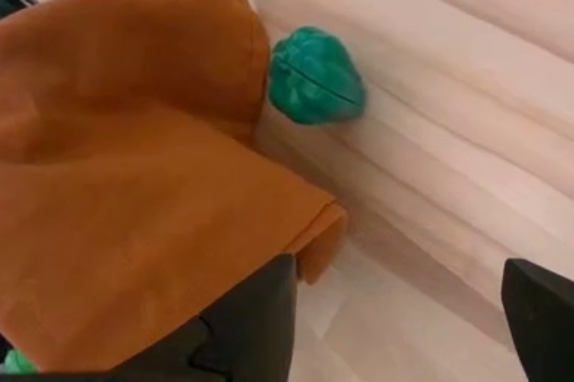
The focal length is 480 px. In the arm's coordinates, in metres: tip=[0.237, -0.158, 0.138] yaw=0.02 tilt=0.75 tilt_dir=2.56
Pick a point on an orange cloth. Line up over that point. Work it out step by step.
Orange cloth: at (85, 199)
Going straight down, the gripper lands at: (564, 248)
Offset right in the picture ≈ -0.124 m
Offset up in the picture ≈ 0.020 m
Picture right, in the arm's axes = (cos(yaw), sin(yaw)) = (cos(0.02), sin(0.02)) = (1.000, 0.020)
Picture up, in the arm's axes = (-sin(yaw), cos(yaw)) = (-0.020, 1.000)
Move = offset right × picture right + offset up × picture up = -0.124 × (1.000, 0.020) + 0.020 × (-0.020, 1.000) = (-0.124, 0.018) m
Goal = tip + move = (0.237, -0.158) + (-0.124, 0.018) = (0.113, -0.140) m
Distance to move = √((-0.124)² + 0.018²) = 0.125 m
Lined up before the move (within 0.02 m)? 0.125 ≥ 0.02, so no
